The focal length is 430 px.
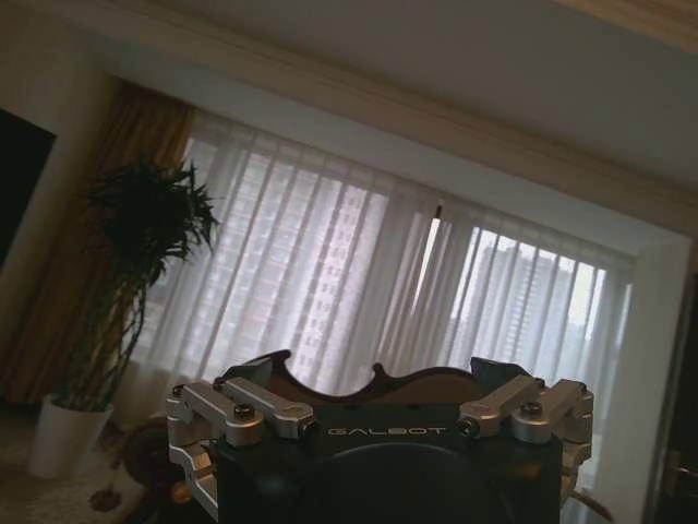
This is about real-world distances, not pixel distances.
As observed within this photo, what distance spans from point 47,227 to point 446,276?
278.3cm

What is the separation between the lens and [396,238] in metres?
3.31

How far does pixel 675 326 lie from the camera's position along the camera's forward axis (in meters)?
2.51

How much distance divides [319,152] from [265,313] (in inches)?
50.56

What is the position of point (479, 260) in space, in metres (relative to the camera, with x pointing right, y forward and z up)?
(1.006, 3.378, 0.049)

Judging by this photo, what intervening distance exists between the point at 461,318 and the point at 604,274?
127.4cm

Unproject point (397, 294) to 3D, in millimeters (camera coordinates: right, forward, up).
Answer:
(351, 3267, -209)

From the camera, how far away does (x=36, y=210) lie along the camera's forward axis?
259.5 cm

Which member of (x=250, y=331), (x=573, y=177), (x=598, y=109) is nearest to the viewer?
(x=598, y=109)

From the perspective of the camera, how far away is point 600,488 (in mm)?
2655

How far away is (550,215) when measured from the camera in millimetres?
2979

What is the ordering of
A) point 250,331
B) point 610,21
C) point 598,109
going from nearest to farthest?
point 610,21 → point 598,109 → point 250,331

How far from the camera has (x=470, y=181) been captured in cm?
281.4

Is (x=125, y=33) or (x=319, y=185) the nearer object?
(x=125, y=33)

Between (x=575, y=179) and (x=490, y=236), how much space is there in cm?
95.5

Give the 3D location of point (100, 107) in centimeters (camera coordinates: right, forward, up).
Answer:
(-169.0, 288.0, 107.3)

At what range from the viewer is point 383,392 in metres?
2.57

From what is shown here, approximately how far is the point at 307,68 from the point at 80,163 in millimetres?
1688

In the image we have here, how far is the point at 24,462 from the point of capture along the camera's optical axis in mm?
2181

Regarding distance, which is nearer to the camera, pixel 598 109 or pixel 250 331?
pixel 598 109

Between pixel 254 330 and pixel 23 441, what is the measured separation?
4.736ft

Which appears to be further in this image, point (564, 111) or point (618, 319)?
point (618, 319)

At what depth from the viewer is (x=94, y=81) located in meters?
2.72
